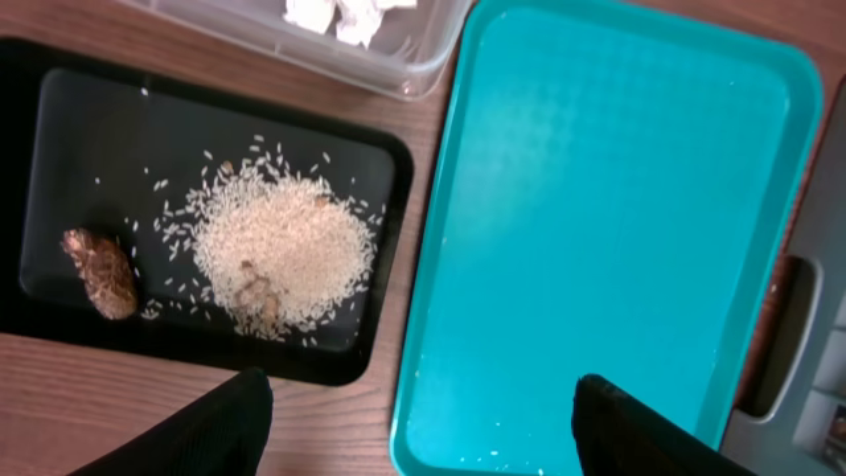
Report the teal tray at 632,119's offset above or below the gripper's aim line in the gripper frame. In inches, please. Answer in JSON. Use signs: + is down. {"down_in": -0.3}
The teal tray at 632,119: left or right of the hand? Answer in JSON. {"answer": "right"}
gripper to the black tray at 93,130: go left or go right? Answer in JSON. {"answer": "left"}
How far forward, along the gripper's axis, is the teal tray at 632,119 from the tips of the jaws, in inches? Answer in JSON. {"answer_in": 11.2}
